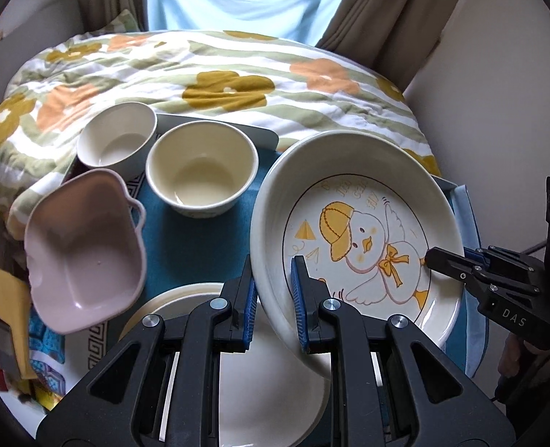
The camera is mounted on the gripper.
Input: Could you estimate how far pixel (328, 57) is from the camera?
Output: 77.7 cm
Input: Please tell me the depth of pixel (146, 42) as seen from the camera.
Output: 59.7 cm
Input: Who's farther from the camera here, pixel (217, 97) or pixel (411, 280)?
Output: pixel (217, 97)
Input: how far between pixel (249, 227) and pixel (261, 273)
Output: 15.3 cm
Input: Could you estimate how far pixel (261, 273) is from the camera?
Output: 9.6 cm
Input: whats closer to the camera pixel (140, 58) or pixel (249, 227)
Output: pixel (249, 227)
